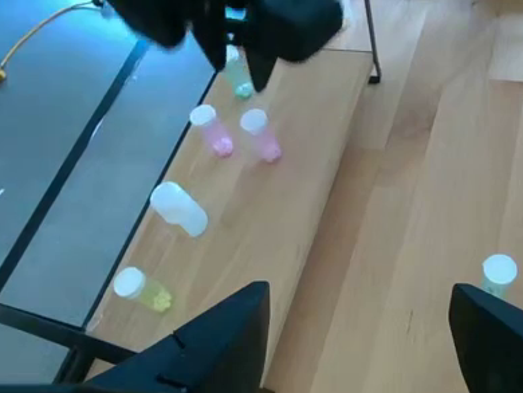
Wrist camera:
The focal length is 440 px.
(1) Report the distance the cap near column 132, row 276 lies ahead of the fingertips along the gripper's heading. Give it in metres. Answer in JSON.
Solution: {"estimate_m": 0.246}
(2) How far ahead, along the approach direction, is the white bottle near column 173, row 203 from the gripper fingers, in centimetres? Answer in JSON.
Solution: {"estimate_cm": 29.8}
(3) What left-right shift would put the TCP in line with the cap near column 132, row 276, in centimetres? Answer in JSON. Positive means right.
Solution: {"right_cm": -17.7}
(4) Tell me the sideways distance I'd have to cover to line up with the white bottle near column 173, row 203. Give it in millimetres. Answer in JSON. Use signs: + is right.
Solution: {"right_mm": -151}
